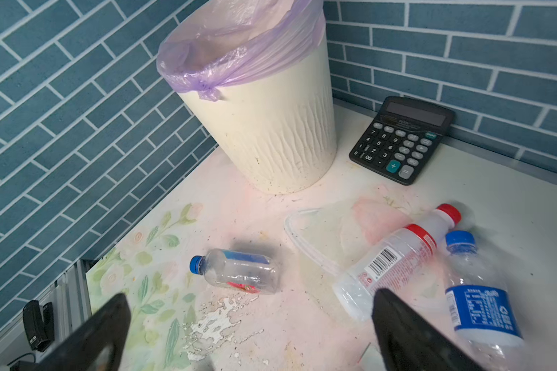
Tell me how to nudge the arm so it's aiming right at the blue-labelled bottle @ (483, 320).
A. right by 0.248 m / up by 0.165 m
B. right by 0.248 m / down by 0.165 m
C. left by 0.248 m / down by 0.165 m
D. left by 0.248 m / up by 0.165 m
-> B
Robot, how far forward along the gripper's axis is the blue-labelled bottle @ (483, 320) from your fingertips?
A. 0.096 m
B. 0.045 m
-> A
